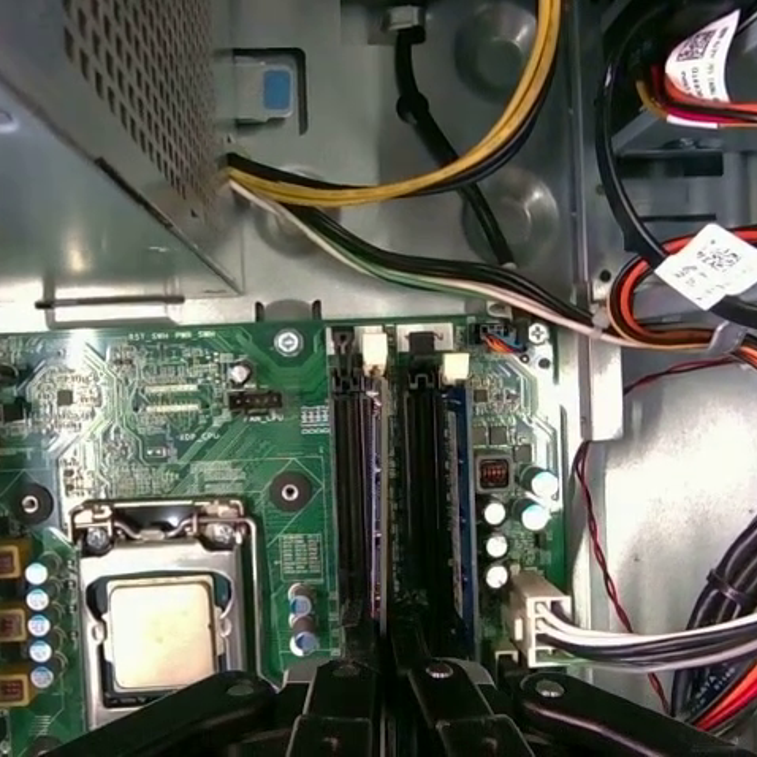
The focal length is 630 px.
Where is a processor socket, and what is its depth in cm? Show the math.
Location: (160, 646)
Edges: (106, 638), (217, 632)
Apparent span = sqrt((217 - 106)**2 + (638 - 632)**2) = 111 px
Physical span ~ 3.2 cm
Distance from the camera = focal length * physical span / apparent span = 630 * 3.2 / 111 = 18.2 cm
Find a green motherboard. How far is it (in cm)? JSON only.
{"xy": [59, 496], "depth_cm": 18.2}
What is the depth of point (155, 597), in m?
0.177
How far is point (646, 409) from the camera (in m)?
0.202
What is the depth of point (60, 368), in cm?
18.1
